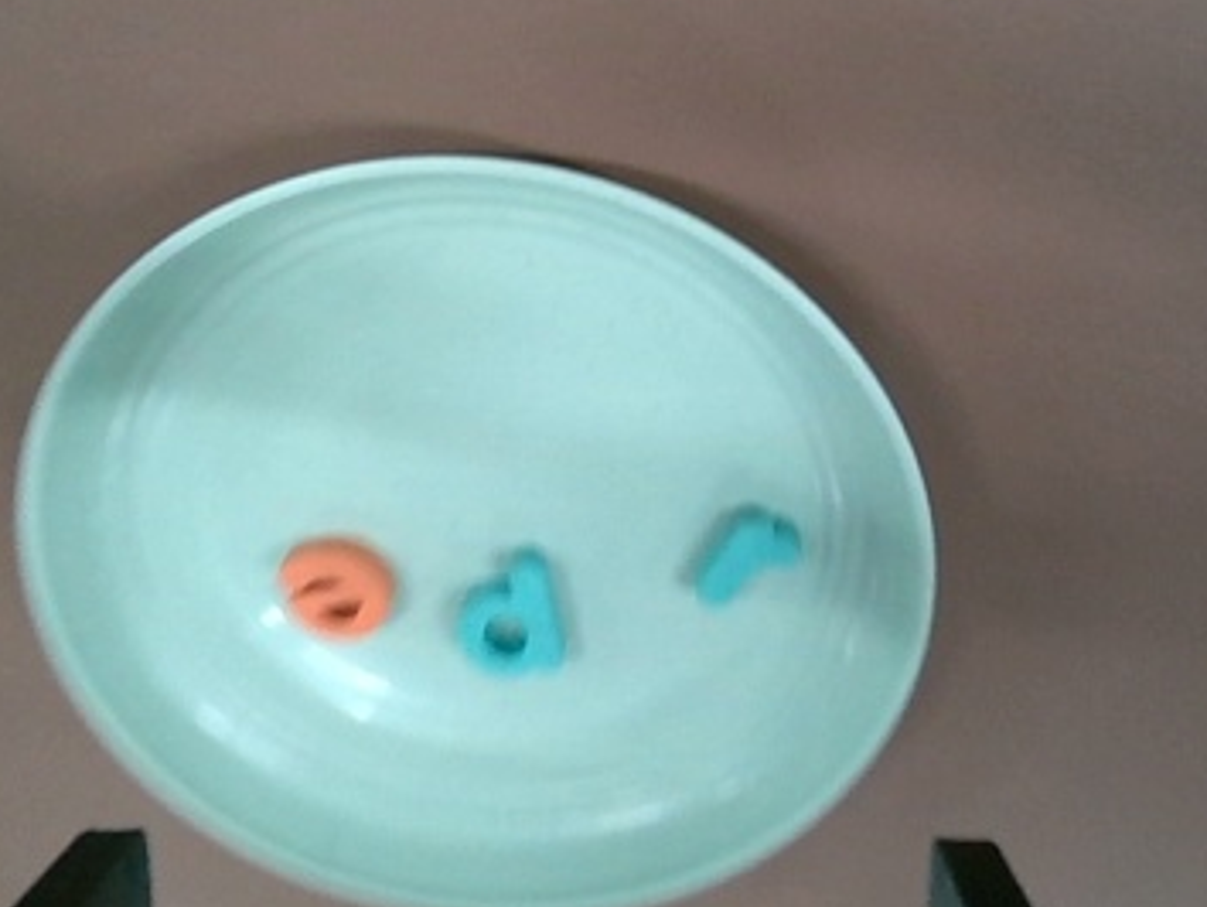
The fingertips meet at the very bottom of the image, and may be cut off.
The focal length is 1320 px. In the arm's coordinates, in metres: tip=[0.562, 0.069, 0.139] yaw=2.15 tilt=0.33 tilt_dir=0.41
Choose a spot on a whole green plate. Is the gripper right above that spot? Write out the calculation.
Whole green plate: at (223, 421)
Spot straight below the gripper: (618, 392)
Gap right in the picture ≈ -0.088 m
Gap up in the picture ≈ -0.006 m
Picture right, in the arm's axes = (cos(yaw), sin(yaw)) = (cos(2.15), sin(2.15)) = (-0.547, 0.837)
Picture up, in the arm's axes = (-sin(yaw), cos(yaw)) = (-0.837, -0.547)
Move = gap right × picture right + gap up × picture up = -0.088 × (-0.547, 0.837) + (-0.006) × (-0.837, -0.547) = (0.053, -0.070) m
Goal = tip + move = (0.562, 0.069) + (0.053, -0.070) = (0.615, -0.001) m
Length of the move = √(0.053² + (-0.070)²) = 0.088 m
Lined up (within 0.02 m)? 0.088 ≥ 0.02, so no
